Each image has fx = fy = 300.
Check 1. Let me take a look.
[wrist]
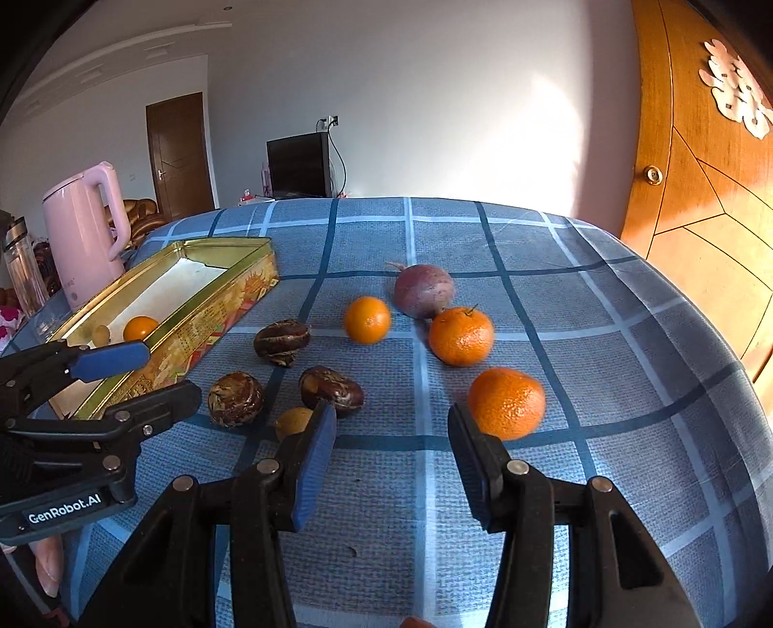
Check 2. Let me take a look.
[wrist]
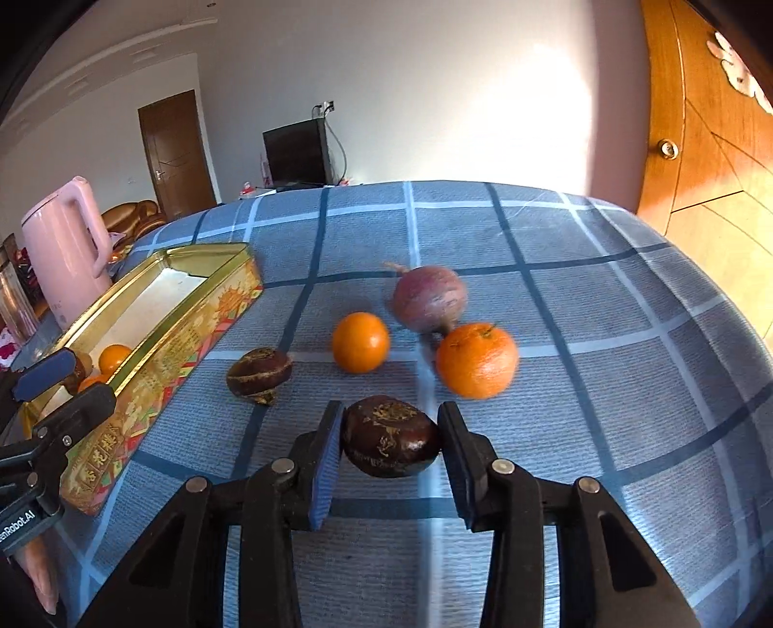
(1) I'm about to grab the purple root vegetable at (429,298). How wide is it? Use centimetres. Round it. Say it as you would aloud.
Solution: five centimetres
